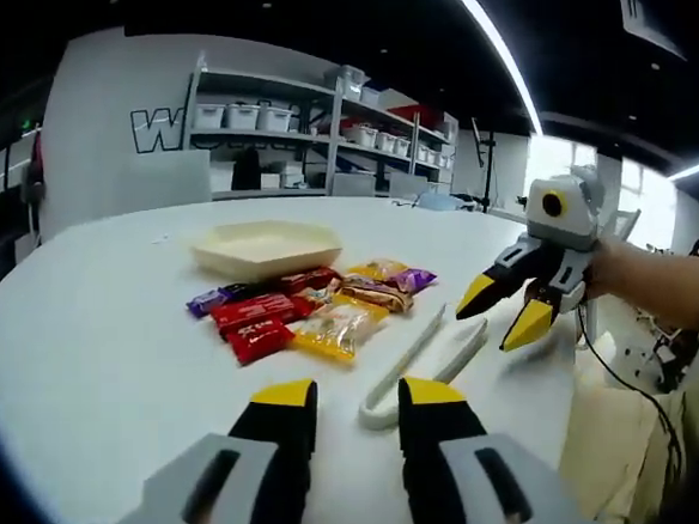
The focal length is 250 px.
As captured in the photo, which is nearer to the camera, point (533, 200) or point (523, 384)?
point (523, 384)

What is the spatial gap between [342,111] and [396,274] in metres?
3.107

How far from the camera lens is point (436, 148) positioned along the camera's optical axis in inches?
157.68

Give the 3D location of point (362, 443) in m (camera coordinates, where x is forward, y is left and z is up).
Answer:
(0.101, -0.006, -0.089)

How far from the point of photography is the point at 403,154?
321.6 cm

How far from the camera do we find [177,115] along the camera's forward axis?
1.750 metres

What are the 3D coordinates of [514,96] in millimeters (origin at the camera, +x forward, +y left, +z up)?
(2795, -2662, 2742)

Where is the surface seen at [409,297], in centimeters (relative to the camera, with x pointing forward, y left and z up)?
(24.5, -6.0, -3.5)

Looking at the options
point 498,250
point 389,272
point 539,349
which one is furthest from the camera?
point 498,250

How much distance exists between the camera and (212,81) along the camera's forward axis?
157.2 centimetres

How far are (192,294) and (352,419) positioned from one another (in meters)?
0.199

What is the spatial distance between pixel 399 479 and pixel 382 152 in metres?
3.199

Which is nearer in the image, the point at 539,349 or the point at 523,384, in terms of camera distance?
the point at 523,384

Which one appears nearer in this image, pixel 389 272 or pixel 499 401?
pixel 499 401

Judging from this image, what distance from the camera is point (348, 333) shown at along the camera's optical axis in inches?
6.99

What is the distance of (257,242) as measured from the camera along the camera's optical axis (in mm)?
394

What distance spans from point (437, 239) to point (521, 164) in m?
5.153

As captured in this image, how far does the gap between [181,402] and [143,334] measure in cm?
8.7

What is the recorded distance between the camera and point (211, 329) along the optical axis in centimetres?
17.4

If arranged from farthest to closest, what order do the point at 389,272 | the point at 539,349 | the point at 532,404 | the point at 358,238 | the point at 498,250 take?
the point at 498,250 → the point at 358,238 → the point at 389,272 → the point at 539,349 → the point at 532,404

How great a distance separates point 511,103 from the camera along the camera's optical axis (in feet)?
10.066

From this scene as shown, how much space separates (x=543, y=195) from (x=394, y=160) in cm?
351.3

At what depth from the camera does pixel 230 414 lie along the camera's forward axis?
106 mm
